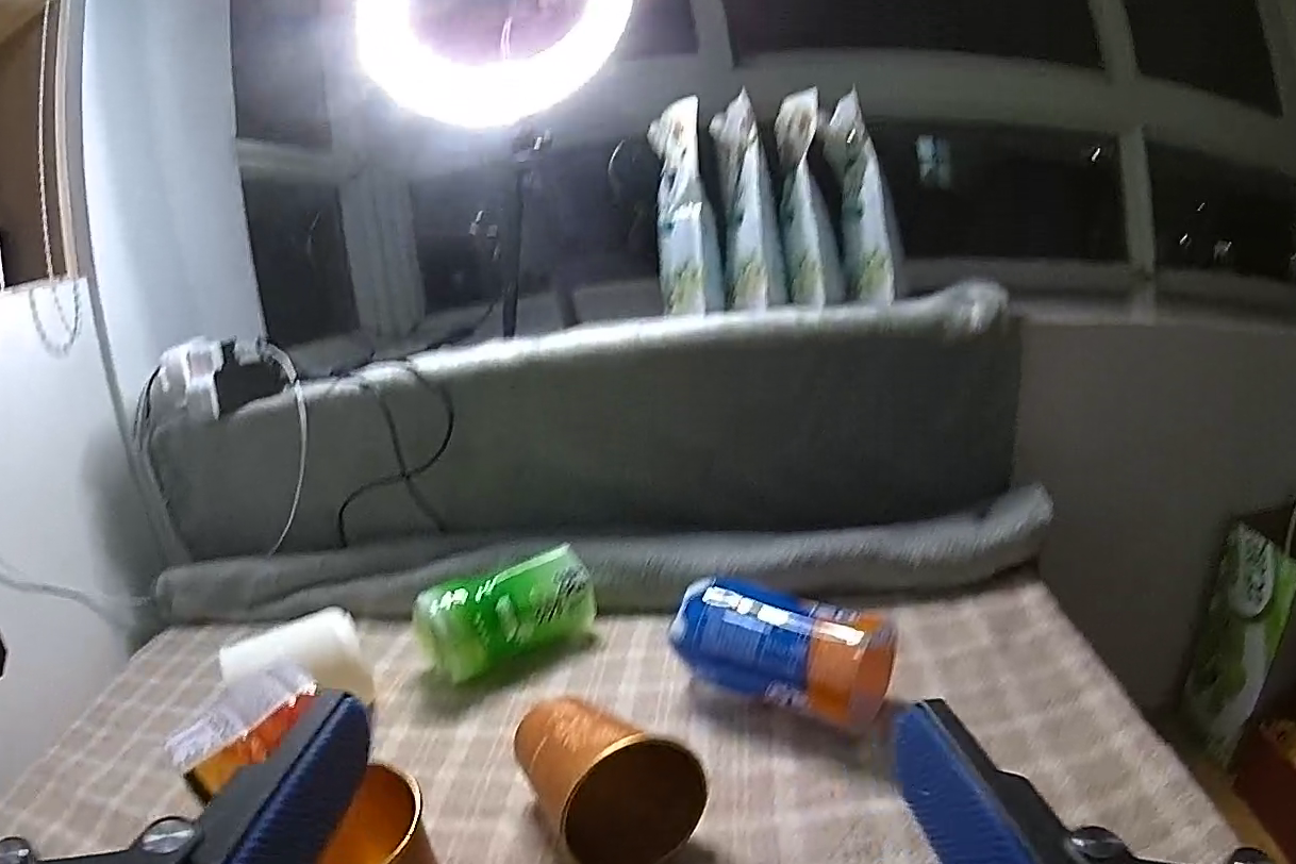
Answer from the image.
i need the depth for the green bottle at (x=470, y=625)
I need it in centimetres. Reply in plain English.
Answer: The z-distance from the camera to the green bottle at (x=470, y=625) is 41.9 centimetres.
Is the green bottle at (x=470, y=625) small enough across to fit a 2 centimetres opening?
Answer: no
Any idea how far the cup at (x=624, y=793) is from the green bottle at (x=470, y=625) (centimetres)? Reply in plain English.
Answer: The 3D distance between the cup at (x=624, y=793) and the green bottle at (x=470, y=625) comes to 16.7 centimetres.
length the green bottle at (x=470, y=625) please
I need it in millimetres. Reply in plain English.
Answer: The longest side of the green bottle at (x=470, y=625) is approximately 127 millimetres.
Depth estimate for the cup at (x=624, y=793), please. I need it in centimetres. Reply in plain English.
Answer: Looking through the camera, the cup at (x=624, y=793) is about 30.2 centimetres away.
